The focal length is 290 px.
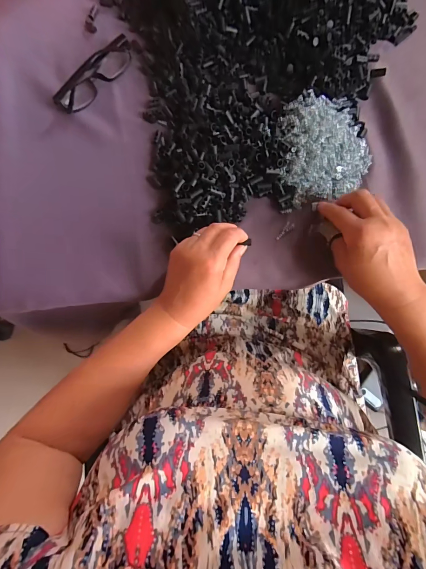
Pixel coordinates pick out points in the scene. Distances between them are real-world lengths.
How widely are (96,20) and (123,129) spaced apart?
0.600ft

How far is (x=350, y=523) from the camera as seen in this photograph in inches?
7.55

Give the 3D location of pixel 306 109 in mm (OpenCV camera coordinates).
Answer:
(118, -221, 366)

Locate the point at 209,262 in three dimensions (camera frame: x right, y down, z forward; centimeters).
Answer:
(-0.4, -2.3, 30.5)

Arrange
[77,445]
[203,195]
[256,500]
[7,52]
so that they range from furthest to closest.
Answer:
[7,52] > [203,195] > [77,445] > [256,500]

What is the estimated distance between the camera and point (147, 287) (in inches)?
14.47

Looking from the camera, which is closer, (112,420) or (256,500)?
(256,500)

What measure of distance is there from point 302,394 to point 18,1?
2.269ft

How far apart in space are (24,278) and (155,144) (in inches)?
9.95

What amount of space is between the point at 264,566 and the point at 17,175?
47.5 cm

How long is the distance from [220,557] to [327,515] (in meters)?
0.08

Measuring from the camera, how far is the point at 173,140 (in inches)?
15.08

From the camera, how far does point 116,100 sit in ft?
1.37

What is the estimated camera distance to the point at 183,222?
0.37 meters

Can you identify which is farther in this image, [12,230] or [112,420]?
[12,230]

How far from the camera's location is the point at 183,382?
1.122 ft

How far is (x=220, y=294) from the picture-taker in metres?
0.33

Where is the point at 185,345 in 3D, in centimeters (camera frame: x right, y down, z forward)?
(-4.3, 9.4, 44.7)

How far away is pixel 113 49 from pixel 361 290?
465 mm

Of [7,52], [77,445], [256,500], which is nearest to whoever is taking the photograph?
[256,500]

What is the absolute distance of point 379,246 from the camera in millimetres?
296

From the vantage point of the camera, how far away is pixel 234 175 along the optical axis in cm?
36.3

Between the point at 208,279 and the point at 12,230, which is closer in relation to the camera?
the point at 208,279
